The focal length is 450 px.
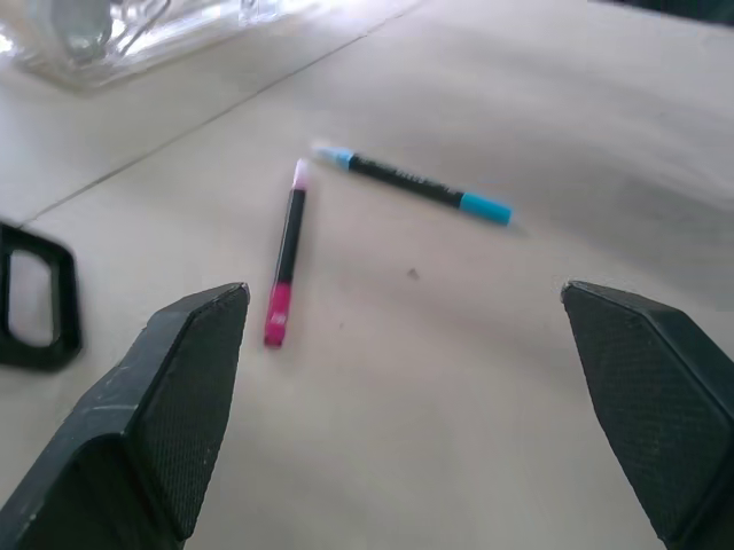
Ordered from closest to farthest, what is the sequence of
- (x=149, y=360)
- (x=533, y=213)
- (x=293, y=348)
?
(x=149, y=360) → (x=293, y=348) → (x=533, y=213)

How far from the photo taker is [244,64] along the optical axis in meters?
0.373

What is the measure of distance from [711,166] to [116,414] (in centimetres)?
39.0

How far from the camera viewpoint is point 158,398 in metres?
0.061

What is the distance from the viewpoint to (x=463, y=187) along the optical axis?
278mm

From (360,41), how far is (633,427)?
0.421 meters

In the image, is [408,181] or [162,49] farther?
[162,49]

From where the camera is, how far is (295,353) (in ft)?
0.629

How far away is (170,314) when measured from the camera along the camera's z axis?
0.076 m

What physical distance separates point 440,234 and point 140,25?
30.6cm

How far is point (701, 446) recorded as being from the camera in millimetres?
60

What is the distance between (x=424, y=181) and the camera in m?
0.272

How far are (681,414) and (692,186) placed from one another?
30.2 centimetres

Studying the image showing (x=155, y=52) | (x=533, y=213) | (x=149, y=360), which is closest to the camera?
(x=149, y=360)

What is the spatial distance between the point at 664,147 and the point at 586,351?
1.030 feet

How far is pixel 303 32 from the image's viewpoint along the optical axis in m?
0.420

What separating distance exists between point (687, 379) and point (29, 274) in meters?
0.244

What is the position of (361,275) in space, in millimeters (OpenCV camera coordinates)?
(-2, -1, 224)

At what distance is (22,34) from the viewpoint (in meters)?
0.348

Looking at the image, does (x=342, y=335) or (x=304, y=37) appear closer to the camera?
(x=342, y=335)

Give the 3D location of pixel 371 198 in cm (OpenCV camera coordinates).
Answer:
(0.3, -4.6, 26.5)

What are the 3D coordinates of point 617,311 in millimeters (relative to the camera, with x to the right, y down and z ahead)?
(45, 6, 81)

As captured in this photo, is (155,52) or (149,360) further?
(155,52)
